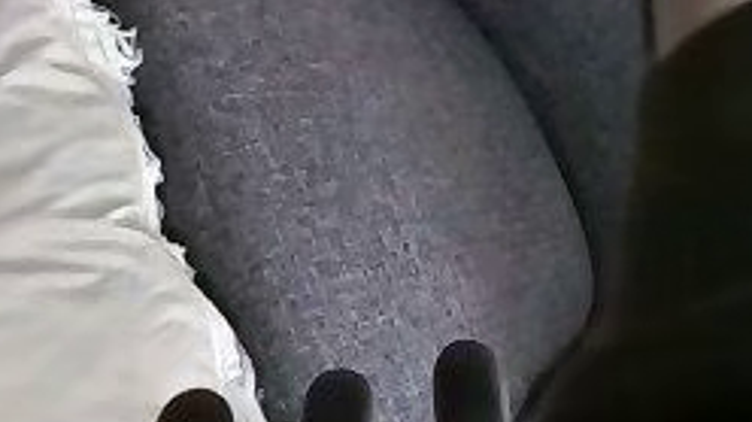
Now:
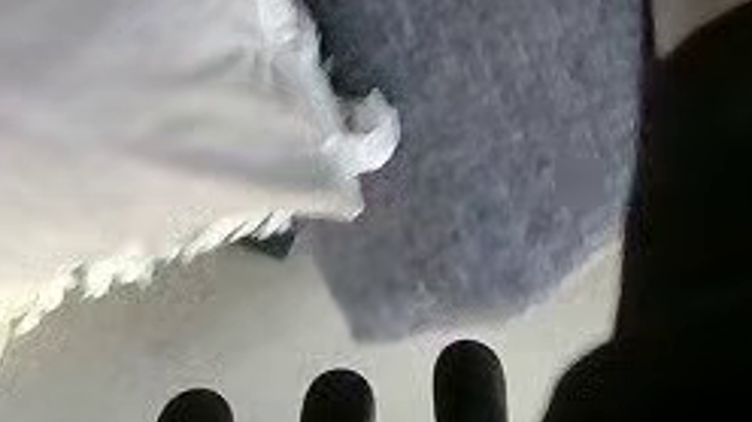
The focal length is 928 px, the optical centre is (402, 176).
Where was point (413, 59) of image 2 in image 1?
hidden
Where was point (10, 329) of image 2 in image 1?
out of view
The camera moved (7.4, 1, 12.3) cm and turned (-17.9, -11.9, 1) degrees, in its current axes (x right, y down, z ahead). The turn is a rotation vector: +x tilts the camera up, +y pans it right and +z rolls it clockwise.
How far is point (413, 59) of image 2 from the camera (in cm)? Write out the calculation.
Match in image 1: hidden, so can't triangulate
Depth by eye ≈ 45.8 cm
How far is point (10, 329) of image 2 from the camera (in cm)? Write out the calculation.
Match in image 1: out of view, so can't triangulate
Depth by eye ≈ 63.8 cm
